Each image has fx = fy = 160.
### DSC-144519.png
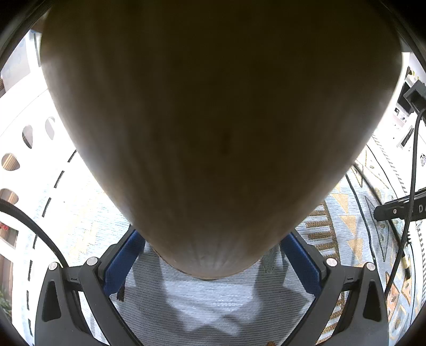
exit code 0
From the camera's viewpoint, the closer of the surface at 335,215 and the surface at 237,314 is the surface at 237,314.
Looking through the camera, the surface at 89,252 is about 0.084 m away.
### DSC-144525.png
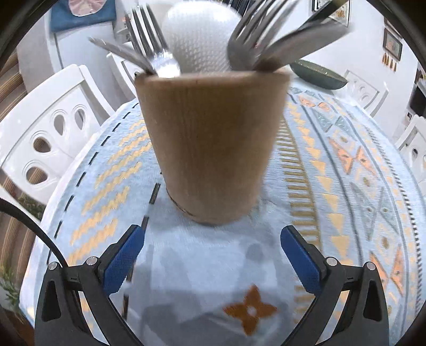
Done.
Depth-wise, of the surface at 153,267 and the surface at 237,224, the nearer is the surface at 153,267.
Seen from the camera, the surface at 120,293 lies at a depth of 0.096 m.
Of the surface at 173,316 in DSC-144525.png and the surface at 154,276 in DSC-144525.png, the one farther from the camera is the surface at 154,276 in DSC-144525.png.
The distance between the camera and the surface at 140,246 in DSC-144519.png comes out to 0.086 m.
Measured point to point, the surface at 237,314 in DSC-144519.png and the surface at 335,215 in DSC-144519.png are 0.110 m apart.
